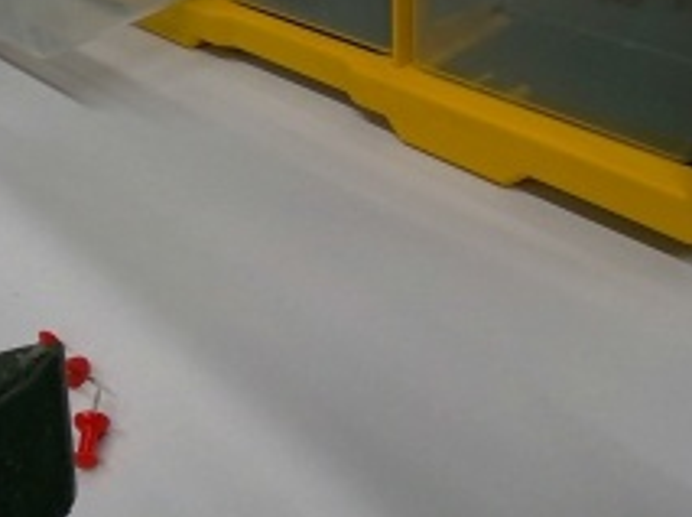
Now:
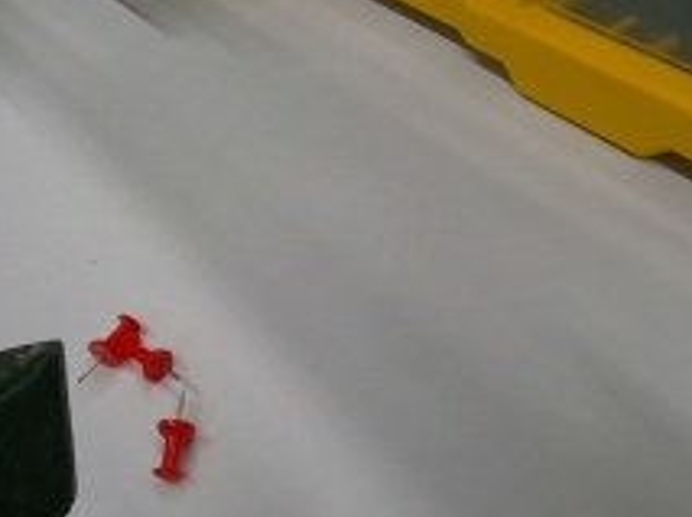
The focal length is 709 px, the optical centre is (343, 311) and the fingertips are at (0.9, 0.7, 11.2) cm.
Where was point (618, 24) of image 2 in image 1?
[479, 78]
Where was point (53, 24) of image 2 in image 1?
out of view
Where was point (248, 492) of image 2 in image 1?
[164, 479]
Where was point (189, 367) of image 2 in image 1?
[105, 373]
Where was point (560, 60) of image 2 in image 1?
[432, 109]
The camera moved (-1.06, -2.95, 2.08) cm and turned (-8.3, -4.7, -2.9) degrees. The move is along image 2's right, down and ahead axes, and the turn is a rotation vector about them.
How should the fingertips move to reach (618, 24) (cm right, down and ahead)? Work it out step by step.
Match in image 1: (479, 78)
Lens distortion: small
Corrected for the turn = (479, 78) rotated by (8.3, 4.7, 2.9) degrees = (566, -39)
Parallax in y = -39 - 24 = -63 px
Pixels from centre = -39 - 311 = -350 px
Depth = (focal length · move down - pixels from centre · move ahead) / parallax = (709 · (-2.95) - (-350) · 2.08) / (-63) = (-2091.55 - (-728)) / (-63) = -1363.55 / (-63) = 21.6 cm
Right of the camera = (x - centre x) · depth / focal length = (618 - 343) · 21.6 / 709 = 8.4 cm
Down from the camera = (y - centre y) · depth / focal length = (24 - 311) · 21.6 / 709 = -8.7 cm
From the fingertips = (right, down, depth) - fingertips = (8.4, -8.7, 21.6) - (0.9, 0.7, 11.2) = (7.5, -9.4, 10.4) cm
Would closing now pinch that exact spot? no
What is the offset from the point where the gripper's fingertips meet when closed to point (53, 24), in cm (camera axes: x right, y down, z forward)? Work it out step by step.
Match in image 1: out of view, so can't triangulate
Depth ≈ 30.2 cm
Right of the camera = (x - centre x) · depth / focal length = (53 - 343) · 30.2 / 709 = -12.4 cm
Down from the camera = (y - centre y) · depth / focal length = (24 - 311) · 30.2 / 709 = -12.2 cm
From the fingertips = (right, down, depth) - fingertips = (-12.4, -12.2, 30.2) - (0.9, 0.7, 11.2) = (-13.3, -12.9, 19.0) cm
Would closing now pinch that exact spot? no
